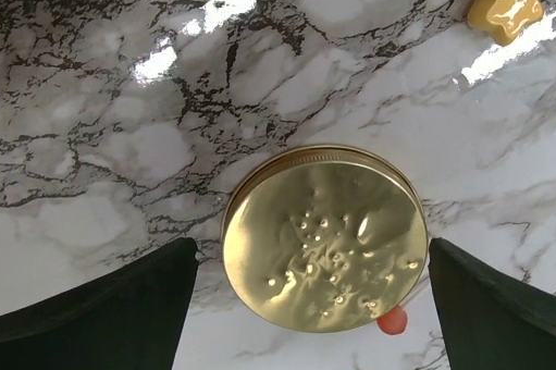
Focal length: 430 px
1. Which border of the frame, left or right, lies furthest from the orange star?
left
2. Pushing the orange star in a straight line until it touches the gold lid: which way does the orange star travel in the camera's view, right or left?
left
